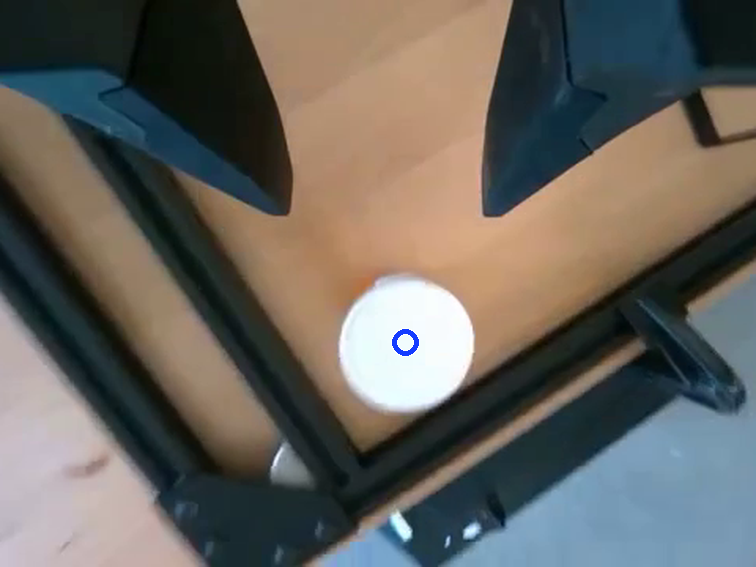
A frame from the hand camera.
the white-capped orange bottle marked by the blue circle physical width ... 4.5 centimeters
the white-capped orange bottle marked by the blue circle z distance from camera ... 17.1 centimeters
